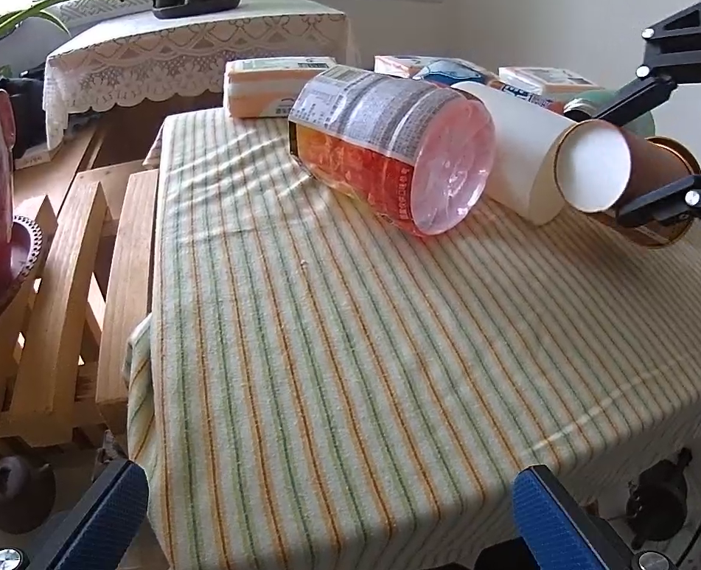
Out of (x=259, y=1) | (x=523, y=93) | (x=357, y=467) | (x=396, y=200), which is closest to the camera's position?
(x=357, y=467)

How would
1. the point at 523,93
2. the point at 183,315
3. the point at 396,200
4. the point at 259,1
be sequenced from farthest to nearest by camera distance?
1. the point at 259,1
2. the point at 523,93
3. the point at 396,200
4. the point at 183,315

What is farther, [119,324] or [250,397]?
[119,324]

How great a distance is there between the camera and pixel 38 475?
1.436ft

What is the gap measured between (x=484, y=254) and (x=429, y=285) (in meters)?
0.049

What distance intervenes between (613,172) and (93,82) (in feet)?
3.457

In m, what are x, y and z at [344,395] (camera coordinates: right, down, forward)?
(-0.002, 0.043, 0.173)

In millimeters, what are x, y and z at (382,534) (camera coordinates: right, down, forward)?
(11, 81, 133)

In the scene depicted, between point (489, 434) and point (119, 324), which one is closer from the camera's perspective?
point (489, 434)

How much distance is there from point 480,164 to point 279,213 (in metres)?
0.121

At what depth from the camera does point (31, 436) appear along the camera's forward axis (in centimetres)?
18.2

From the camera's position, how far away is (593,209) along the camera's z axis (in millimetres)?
216

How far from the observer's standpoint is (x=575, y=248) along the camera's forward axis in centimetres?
26.9

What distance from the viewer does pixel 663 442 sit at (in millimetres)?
192

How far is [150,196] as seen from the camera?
32.3cm

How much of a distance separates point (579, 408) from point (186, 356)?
17.2cm

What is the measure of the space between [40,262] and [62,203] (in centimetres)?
74.2

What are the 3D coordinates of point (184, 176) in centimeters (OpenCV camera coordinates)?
(-11.7, -7.9, 30.2)

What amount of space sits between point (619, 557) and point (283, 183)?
27.9 cm

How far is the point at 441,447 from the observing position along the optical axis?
15.8 centimetres

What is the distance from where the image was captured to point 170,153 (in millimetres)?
332

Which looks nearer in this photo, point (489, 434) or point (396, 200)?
point (489, 434)

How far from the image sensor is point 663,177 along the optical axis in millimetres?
203
